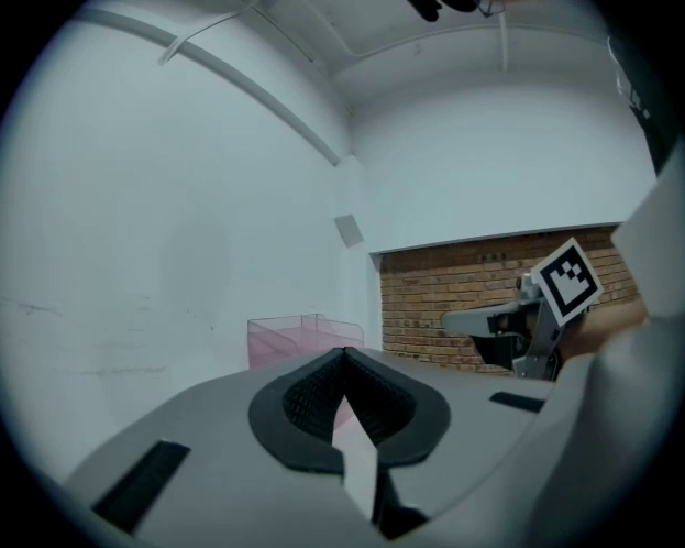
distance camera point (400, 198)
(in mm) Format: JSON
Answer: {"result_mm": 997}
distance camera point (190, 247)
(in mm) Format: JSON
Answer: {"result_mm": 396}
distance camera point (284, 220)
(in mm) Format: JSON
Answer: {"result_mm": 712}
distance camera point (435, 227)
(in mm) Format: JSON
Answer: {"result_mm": 877}
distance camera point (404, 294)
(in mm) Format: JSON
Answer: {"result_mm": 1092}
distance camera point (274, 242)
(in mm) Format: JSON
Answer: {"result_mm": 663}
